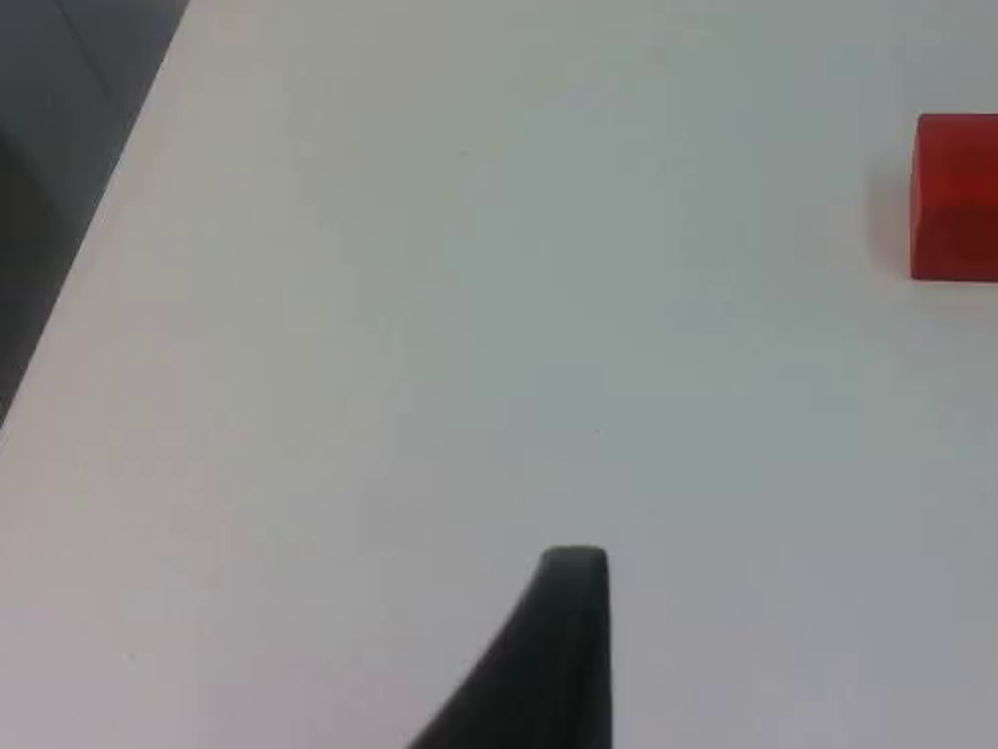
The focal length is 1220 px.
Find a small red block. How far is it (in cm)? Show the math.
Pixel: (979, 180)
Opposite edges: (981, 116), (981, 280)
Size in pixels = 280 − 116 = 164 px
True size ≈ 6.6 cm
Distance from the camera = focal length × true size / size in pixels = 1220 × 6.6 / 164 = 49.1 cm
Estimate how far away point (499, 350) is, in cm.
50.4
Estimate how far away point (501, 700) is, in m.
0.08
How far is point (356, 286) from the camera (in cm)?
53.3
